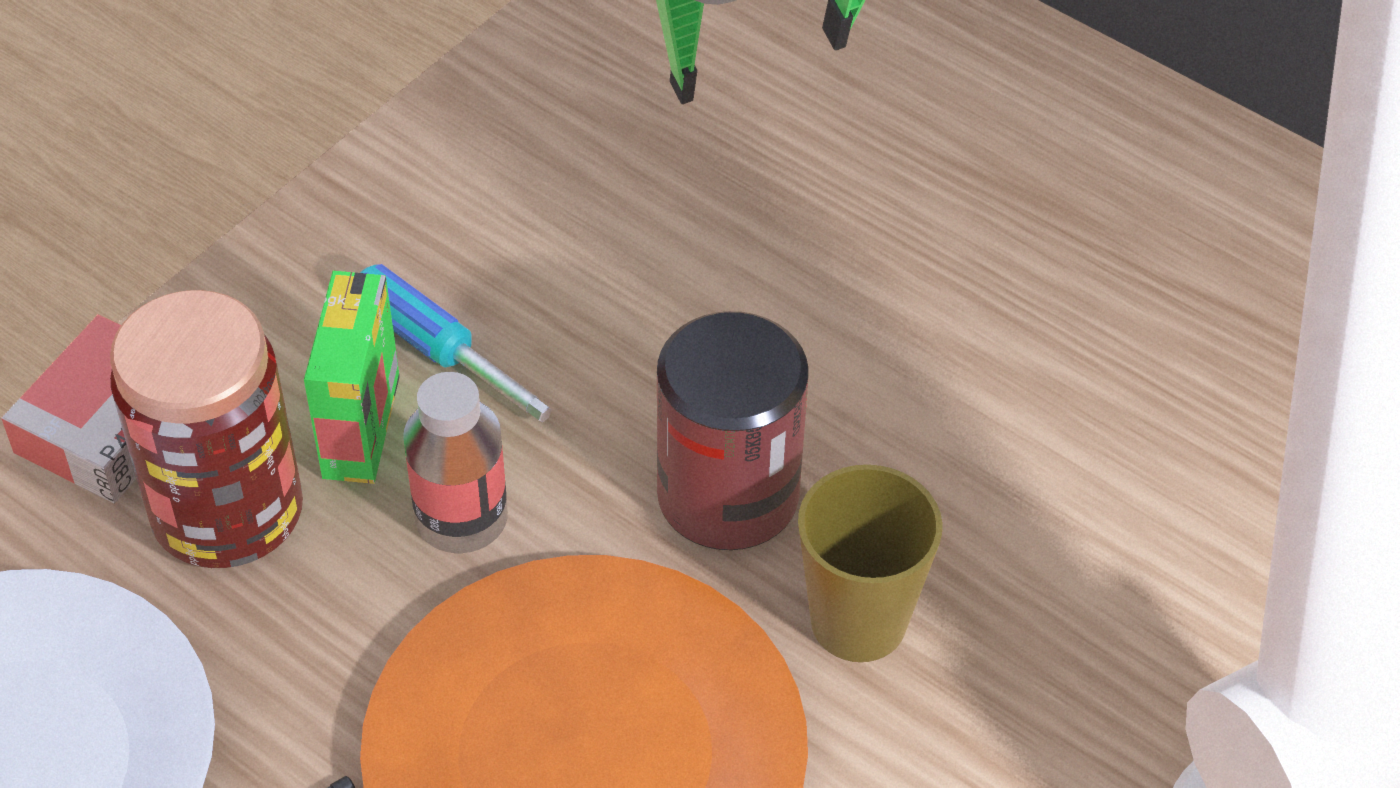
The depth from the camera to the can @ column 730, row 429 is 1.16 m.
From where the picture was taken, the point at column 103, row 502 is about 1.26 m away.
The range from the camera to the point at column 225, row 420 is 1.15 m.
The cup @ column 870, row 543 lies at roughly 1.21 m from the camera.
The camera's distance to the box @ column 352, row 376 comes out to 1.21 m.
